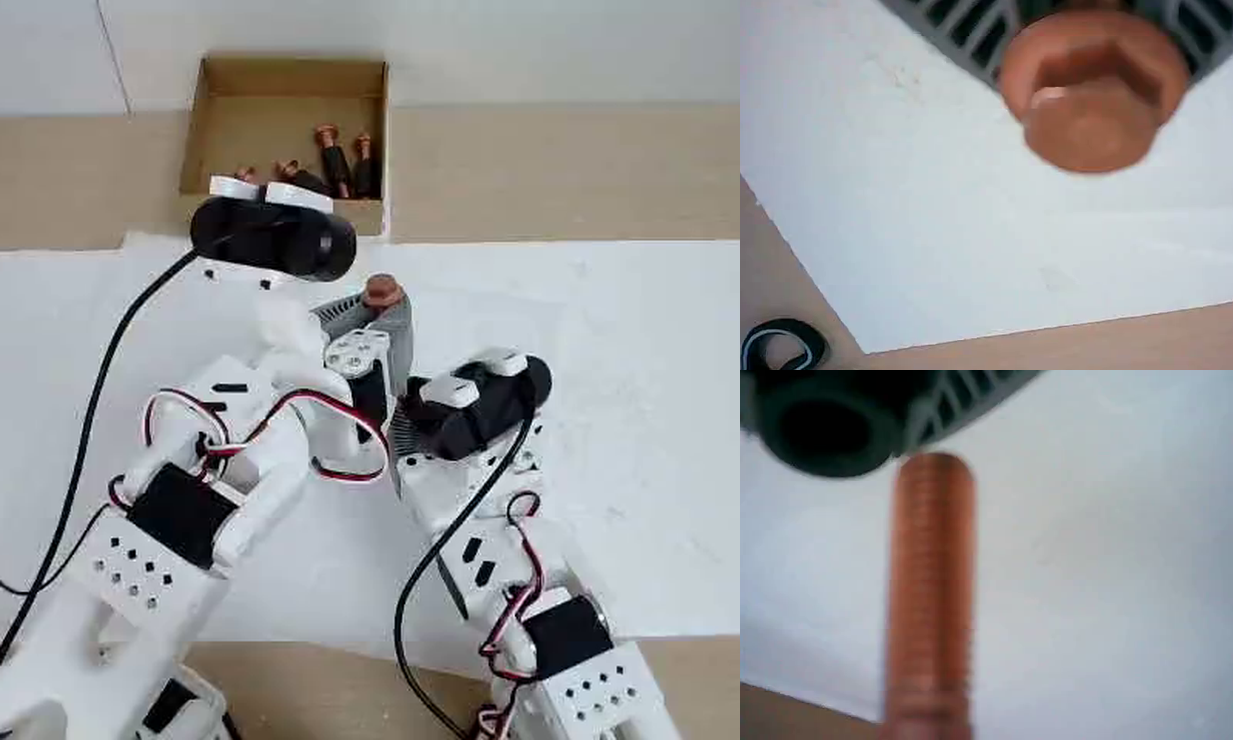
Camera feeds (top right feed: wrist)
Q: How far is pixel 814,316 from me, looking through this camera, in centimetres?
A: About 22.0 centimetres.
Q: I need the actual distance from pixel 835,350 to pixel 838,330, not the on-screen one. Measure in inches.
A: About 0.5 inches.
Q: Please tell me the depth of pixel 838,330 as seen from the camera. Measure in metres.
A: About 0.222 metres.
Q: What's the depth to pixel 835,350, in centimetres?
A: About 22.3 centimetres.
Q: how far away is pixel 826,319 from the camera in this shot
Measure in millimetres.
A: About 220 millimetres.
